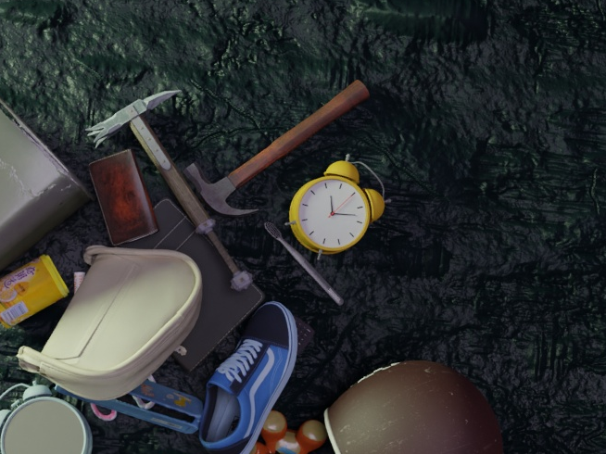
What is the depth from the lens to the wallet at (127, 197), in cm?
119.2
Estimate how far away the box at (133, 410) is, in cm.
117.7
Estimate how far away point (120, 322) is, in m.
1.083
